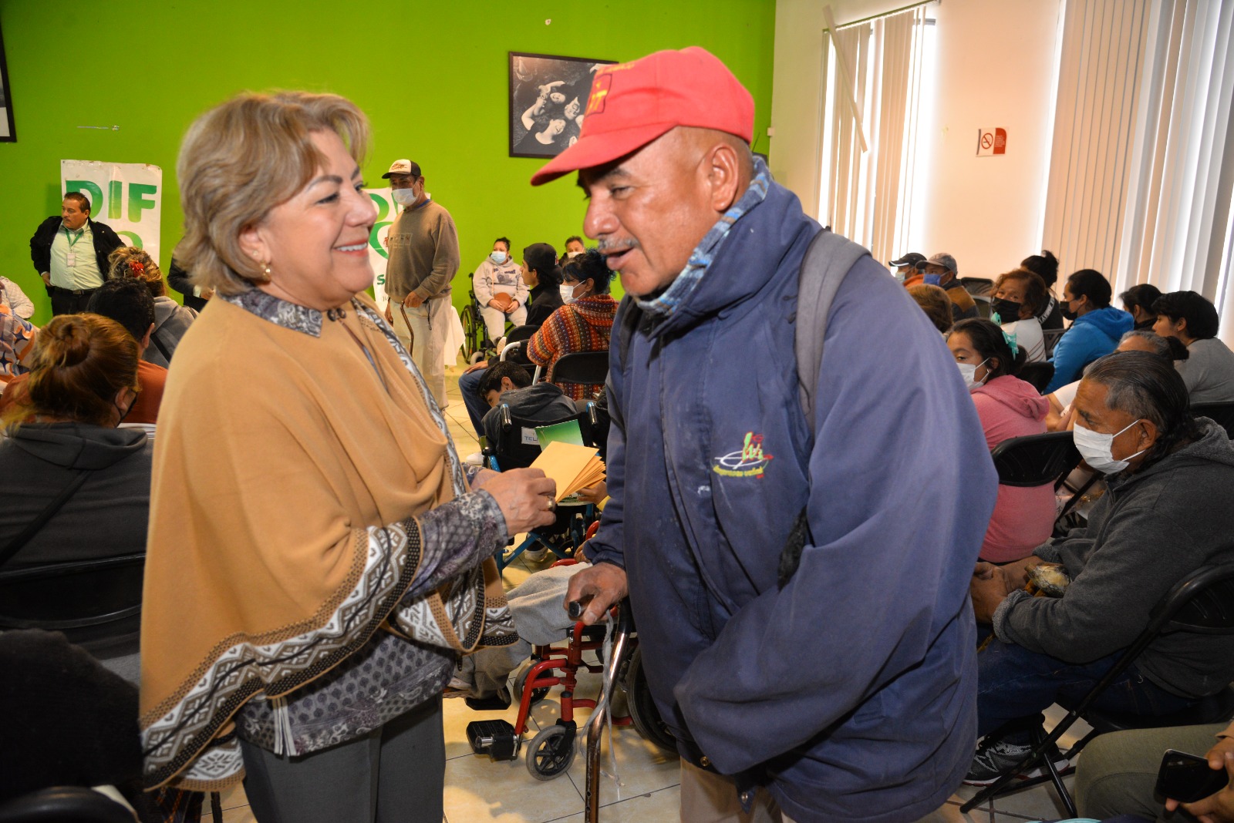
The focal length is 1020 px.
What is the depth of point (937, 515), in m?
1.18
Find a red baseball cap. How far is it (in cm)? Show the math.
Pixel: (653, 107)
Opposite edges: (532, 176), (734, 78)
Size in pixels = sqrt((734 - 532)^2 + (176 - 78)^2) = 225 px
True size: about 28.5 cm
Distance = focal length * true size / size in pixels = 1020 * 28.5 / 225 = 129.2 cm
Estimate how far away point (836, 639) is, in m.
1.19
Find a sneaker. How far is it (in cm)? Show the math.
Pixel: (1006, 761)
Opposite edges: (969, 767), (1069, 760)
Size in pixels = sqrt((1069 - 969)^2 + (767 - 760)^2) = 100 px
True size: about 22.9 cm
Distance = focal length * true size / size in pixels = 1020 * 22.9 / 100 = 233.6 cm
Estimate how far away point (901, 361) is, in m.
1.18
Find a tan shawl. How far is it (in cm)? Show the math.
Pixel: (285, 526)
Opposite edges: (200, 789), (363, 297)
Size in pixels = sqrt((363 - 200)^2 + (789 - 297)^2) = 518 px
True size: about 67.1 cm
Distance = focal length * true size / size in pixels = 1020 * 67.1 / 518 = 132.1 cm
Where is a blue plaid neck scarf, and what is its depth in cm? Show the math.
Pixel: (709, 246)
Opposite edges: (657, 314), (768, 172)
Size in pixels = sqrt((768 - 657)^2 + (314 - 172)^2) = 180 px
True size: about 23.2 cm
Distance = focal length * true size / size in pixels = 1020 * 23.2 / 180 = 131.5 cm
